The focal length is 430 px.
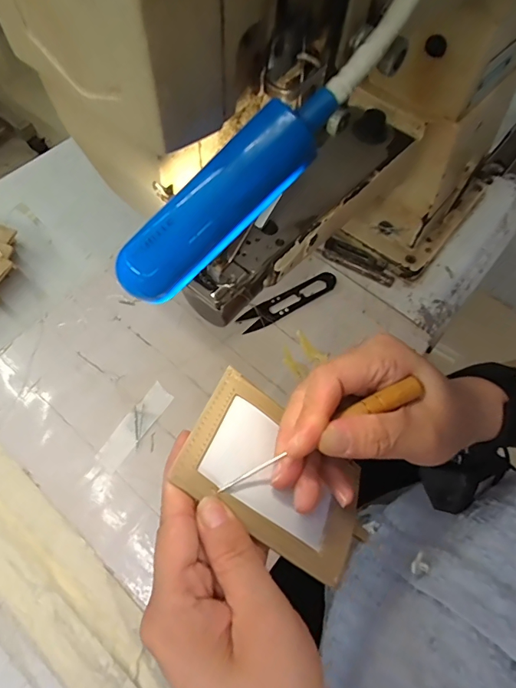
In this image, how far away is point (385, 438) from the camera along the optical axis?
0.709ft

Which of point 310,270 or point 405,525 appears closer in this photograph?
point 405,525

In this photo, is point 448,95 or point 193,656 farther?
point 448,95

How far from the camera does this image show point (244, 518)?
220mm

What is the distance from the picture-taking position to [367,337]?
45.3 centimetres

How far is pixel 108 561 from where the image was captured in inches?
13.89

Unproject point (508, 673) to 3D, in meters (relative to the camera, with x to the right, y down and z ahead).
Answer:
(0.123, 0.161, 0.218)

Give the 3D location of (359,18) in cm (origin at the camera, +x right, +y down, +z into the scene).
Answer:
(2.9, -9.2, 12.0)

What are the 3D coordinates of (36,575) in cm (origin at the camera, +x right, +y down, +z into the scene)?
(-17.4, 18.2, 34.1)

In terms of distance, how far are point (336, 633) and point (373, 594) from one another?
5.3cm

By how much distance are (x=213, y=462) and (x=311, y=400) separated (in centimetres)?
7.1

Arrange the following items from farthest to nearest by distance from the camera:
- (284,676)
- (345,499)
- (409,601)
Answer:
(409,601) > (345,499) > (284,676)

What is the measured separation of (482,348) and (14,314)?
149.9 centimetres

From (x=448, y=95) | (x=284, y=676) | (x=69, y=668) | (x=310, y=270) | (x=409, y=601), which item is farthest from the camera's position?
(x=310, y=270)

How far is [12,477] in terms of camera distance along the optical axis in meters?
0.37

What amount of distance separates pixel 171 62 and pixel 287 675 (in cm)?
21.2

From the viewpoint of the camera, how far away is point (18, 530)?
0.35 metres

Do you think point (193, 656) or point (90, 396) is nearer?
point (193, 656)

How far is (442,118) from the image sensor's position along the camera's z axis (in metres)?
0.38

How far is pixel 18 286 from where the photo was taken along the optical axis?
0.45 m

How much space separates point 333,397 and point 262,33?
15.6cm

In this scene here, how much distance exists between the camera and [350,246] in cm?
49.8

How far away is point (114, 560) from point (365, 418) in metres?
0.26
